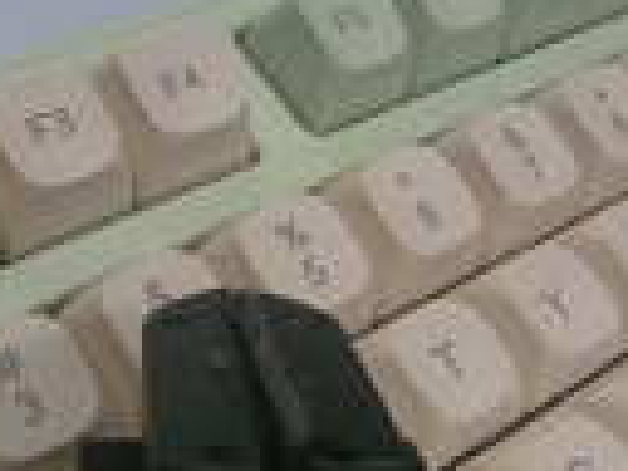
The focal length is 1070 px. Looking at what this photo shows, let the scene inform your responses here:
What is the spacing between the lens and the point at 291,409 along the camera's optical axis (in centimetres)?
8.1

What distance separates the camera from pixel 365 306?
5.04 inches

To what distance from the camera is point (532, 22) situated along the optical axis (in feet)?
0.556

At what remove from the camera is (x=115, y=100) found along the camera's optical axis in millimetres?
129

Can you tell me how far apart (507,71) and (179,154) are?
5.9cm

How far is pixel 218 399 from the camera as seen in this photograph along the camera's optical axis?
0.084 m

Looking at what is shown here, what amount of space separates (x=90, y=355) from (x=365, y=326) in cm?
3.6

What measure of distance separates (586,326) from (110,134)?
0.062m

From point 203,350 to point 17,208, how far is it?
3.8 centimetres

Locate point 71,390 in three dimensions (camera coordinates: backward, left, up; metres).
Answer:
(-0.105, 0.025, -0.016)

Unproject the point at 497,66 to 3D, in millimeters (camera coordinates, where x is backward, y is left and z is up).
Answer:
(-169, -26, 24)

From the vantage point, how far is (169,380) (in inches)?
3.38

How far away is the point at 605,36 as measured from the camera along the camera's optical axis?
17.9cm

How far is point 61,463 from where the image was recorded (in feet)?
0.336

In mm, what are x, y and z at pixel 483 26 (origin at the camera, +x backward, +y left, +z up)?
(-160, -23, 29)

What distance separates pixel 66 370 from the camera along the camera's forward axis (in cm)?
10.6
